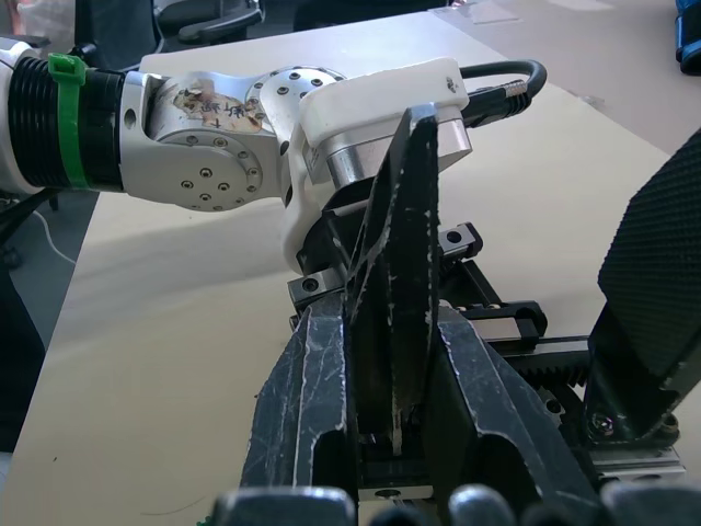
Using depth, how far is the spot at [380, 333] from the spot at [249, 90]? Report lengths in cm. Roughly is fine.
Approximately 18 cm
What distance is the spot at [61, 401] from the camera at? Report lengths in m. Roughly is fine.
Approximately 0.18 m
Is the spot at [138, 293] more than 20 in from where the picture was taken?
No
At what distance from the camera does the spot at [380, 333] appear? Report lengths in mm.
Approximately 72 mm
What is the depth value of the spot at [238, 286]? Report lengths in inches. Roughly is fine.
Approximately 9 in
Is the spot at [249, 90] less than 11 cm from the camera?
No
